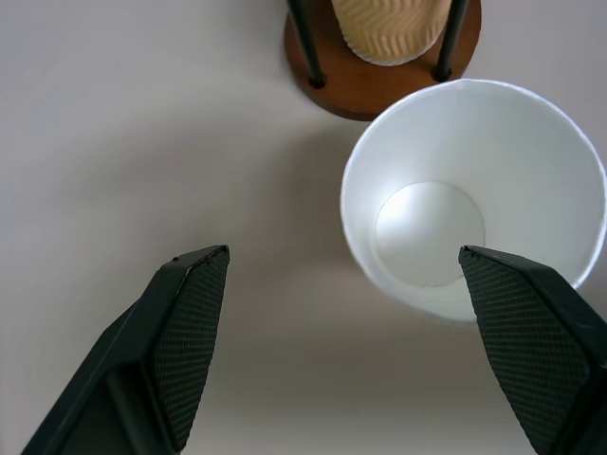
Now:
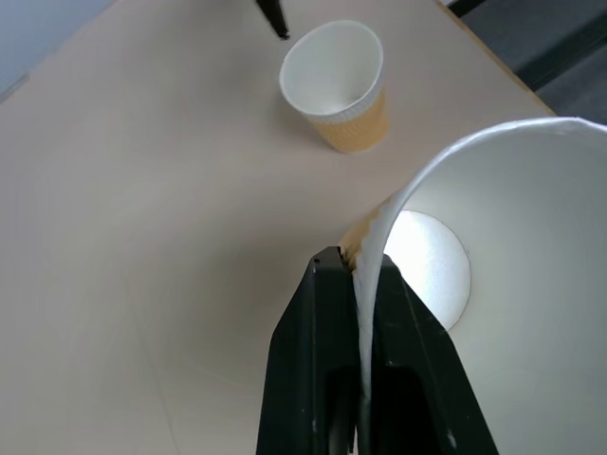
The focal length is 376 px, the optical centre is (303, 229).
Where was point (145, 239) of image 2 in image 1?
out of view
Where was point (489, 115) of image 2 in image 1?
out of view
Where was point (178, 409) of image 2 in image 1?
[3, 146]
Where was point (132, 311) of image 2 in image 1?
out of view
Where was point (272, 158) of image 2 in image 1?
out of view
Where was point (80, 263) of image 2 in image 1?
out of view
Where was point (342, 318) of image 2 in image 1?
on the gripper
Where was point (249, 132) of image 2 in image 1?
out of view
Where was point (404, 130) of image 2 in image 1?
out of view
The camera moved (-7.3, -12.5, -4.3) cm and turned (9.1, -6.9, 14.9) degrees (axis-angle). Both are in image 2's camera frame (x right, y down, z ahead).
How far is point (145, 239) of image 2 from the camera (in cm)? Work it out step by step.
Same point in image 1: out of view, so can't triangulate
Estimated depth ≈ 39.0 cm
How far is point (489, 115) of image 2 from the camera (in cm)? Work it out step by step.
Same point in image 1: out of view, so can't triangulate
Estimated depth ≈ 30.7 cm
